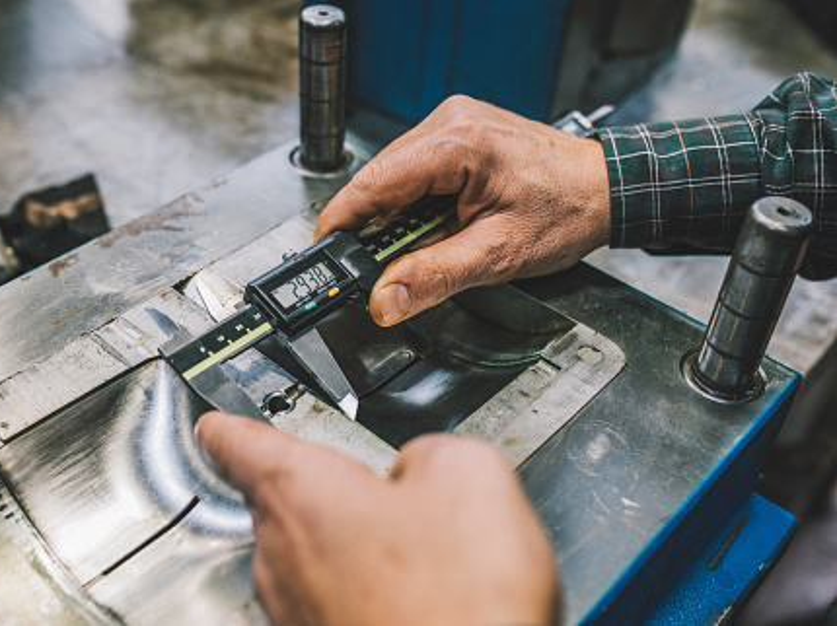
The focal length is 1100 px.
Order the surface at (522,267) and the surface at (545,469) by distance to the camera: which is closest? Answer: surface at (545,469)
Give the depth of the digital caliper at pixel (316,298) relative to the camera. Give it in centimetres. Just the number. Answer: 47
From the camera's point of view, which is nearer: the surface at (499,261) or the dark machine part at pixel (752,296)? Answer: dark machine part at pixel (752,296)
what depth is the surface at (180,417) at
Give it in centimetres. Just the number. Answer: 47
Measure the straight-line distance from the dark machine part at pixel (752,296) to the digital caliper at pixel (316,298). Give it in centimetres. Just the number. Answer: 18
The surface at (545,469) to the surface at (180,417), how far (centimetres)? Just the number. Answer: 15
